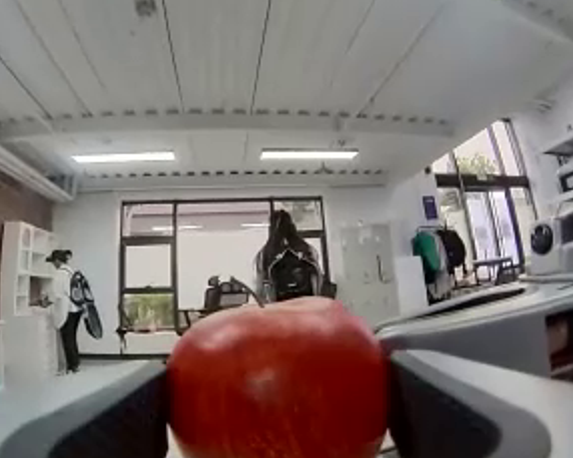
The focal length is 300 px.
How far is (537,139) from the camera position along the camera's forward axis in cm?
557.3

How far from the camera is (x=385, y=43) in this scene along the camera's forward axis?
207.7 centimetres

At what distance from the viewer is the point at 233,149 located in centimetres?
365.1

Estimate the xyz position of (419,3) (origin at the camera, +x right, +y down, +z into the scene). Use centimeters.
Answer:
(92.2, -151.4, 166.8)

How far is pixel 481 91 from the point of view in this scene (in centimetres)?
270.1

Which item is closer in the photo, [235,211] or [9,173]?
[9,173]

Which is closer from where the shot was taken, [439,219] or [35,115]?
[35,115]

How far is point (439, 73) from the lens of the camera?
8.019ft

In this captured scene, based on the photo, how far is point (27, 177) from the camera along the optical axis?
274.4 cm

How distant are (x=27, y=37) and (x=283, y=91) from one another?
6.965 feet

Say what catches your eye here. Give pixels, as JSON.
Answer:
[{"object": "apple", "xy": [277, 399]}]

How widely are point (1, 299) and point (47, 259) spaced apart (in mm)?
764

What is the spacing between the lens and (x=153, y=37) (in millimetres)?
1780

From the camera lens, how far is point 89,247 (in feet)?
12.463

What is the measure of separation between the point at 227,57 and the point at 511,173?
21.171 ft

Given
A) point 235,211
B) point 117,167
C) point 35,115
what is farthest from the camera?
point 235,211

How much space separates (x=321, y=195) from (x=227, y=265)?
5.957 ft

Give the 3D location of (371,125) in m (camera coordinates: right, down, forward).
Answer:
(0.953, -1.149, 3.209)
